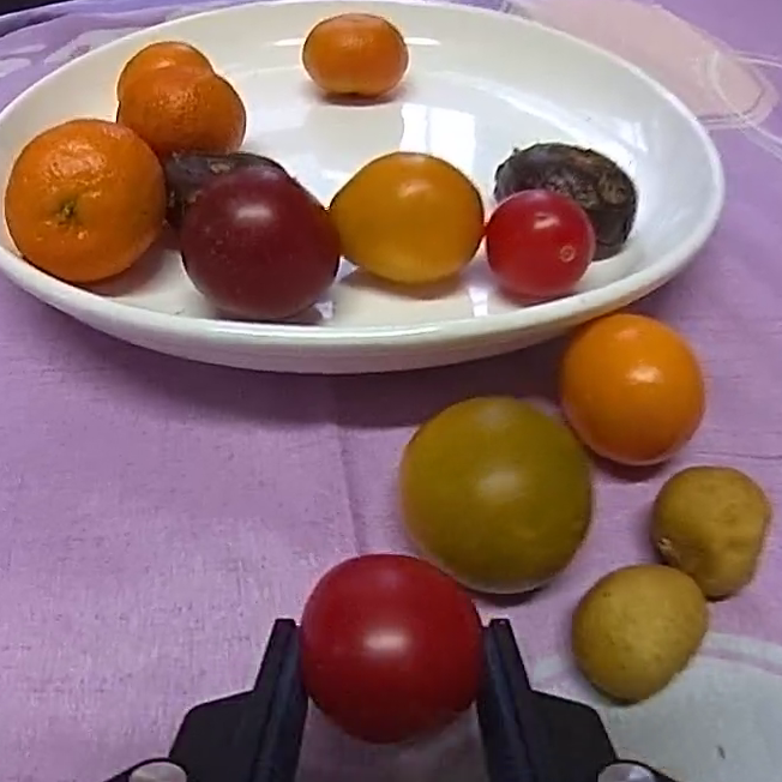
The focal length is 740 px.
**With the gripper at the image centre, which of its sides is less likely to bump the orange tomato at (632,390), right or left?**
left

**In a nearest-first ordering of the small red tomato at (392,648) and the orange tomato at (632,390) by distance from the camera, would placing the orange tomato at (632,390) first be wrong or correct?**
wrong

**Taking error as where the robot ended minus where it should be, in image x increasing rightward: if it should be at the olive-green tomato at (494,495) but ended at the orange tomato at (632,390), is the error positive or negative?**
positive

